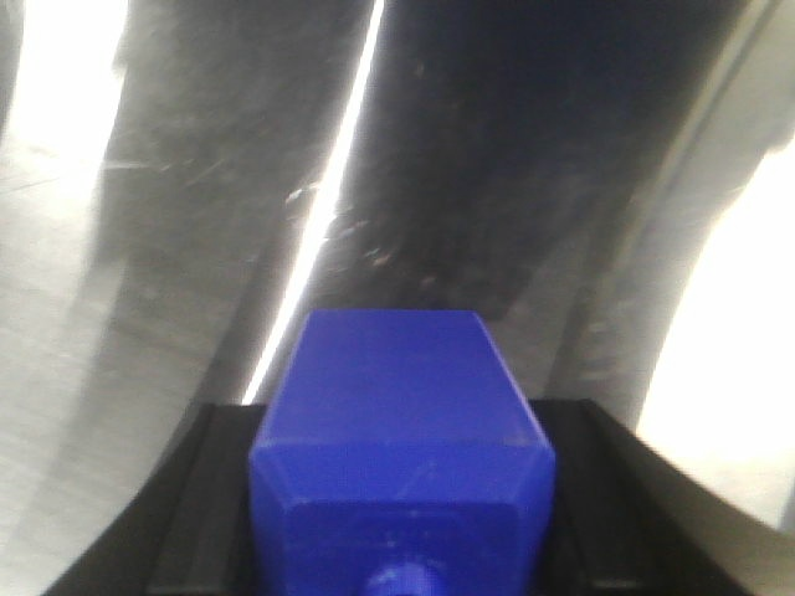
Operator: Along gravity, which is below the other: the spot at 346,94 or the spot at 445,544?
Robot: the spot at 346,94
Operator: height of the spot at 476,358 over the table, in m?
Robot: 0.099 m
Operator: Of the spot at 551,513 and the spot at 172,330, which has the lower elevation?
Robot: the spot at 172,330
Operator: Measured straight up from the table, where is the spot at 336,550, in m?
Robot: 0.128 m
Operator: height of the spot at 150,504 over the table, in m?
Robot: 0.124 m
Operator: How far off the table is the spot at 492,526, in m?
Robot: 0.128 m
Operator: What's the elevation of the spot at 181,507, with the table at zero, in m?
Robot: 0.124 m
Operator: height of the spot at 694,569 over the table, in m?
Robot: 0.135 m
